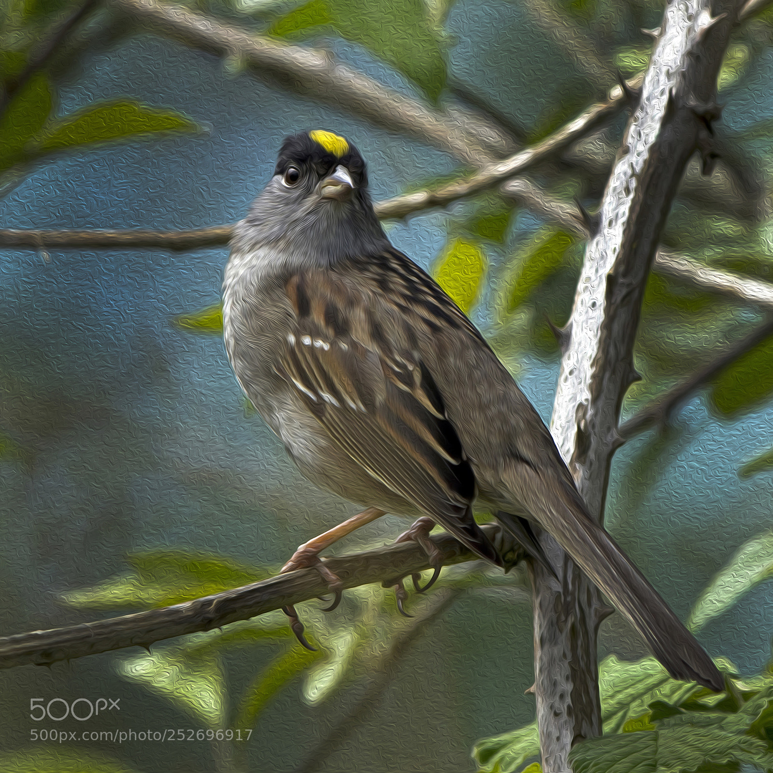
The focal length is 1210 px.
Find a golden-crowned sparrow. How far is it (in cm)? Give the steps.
Pixel: (400, 386)
Edges: (250, 208), (713, 688)
Span in the image = sqrt((713 - 250)^2 + (688 - 208)^2) = 667 px
Physical span ≈ 16.2 cm
Distance = focal length * physical span / span in the image = 1210 * 16.2 / 667 = 29.4 cm
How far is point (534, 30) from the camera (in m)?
0.371
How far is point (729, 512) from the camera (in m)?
0.328
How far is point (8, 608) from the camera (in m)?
0.328
